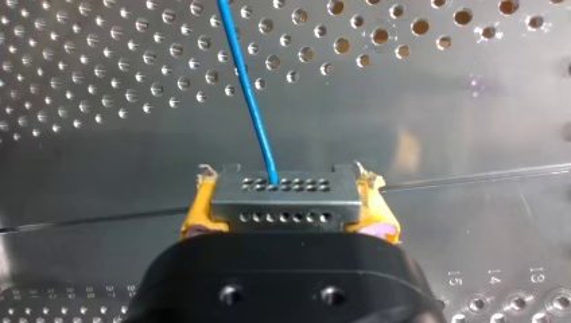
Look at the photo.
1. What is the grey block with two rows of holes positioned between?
The two orange-yellow gripper fingers.
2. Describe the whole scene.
A black gripper with orange-yellow fingers holds a grey metal block that has rows of small holes. A thin blue rod or cable reaches down to the top of the block. Behind them are shiny metal surfaces with many round holes, some marked with numbers.
3. How far back from the lens is the grey connector at (284, 202)? Reply in plain English.
About 10.9 cm from the camera.
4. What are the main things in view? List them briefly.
A blue rod or cable, a grey metal block with holes, orange-yellow gripper fingers, and perforated metal panels.
5. Say whether pixel (430, 53) sits closer to the lens than pixel (361, 260) does. Write 1 for yes and 0 for no.
0
